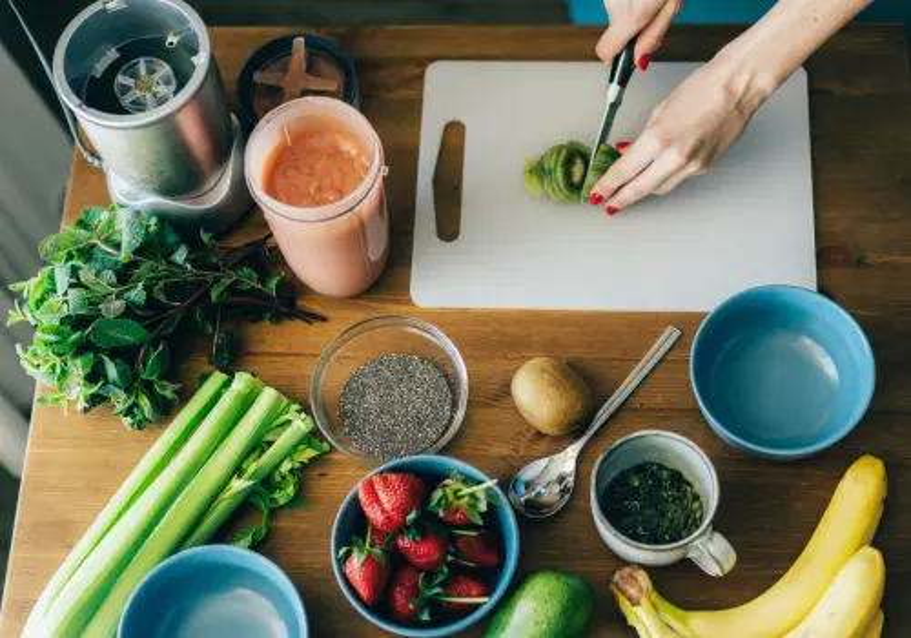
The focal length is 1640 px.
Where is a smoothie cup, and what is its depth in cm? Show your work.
Location: (336, 225)
Edge pixels: (296, 101), (352, 294)
Apparent size = √((352 − 296)² + (294 − 101)²) = 201 px
True size ≈ 14.6 cm
Depth = focal length × true size / apparent size = 1640 × 14.6 / 201 = 119.1 cm
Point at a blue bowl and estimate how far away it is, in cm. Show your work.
Location: (782, 372)
Edge pixels: (693, 352), (871, 392)
Apparent size = √((871 − 693)² + (392 − 352)²) = 182 px
True size ≈ 13.4 cm
Depth = focal length × true size / apparent size = 1640 × 13.4 / 182 = 120.7 cm
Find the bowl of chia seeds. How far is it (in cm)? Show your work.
Location: (390, 389)
Edge pixels: (312, 403), (467, 374)
Apparent size = √((467 − 312)² + (403 − 374)²) = 158 px
True size ≈ 11.8 cm
Depth = focal length × true size / apparent size = 1640 × 11.8 / 158 = 122.5 cm
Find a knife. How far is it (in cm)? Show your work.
Location: (614, 95)
Edge pixels: (583, 183), (633, 39)
Apparent size = √((633 − 583)² + (183 − 39)²) = 152 px
True size ≈ 11.3 cm
Depth = focal length × true size / apparent size = 1640 × 11.3 / 152 = 121.9 cm
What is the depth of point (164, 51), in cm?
119.4
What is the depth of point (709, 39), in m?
1.313
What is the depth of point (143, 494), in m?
1.196
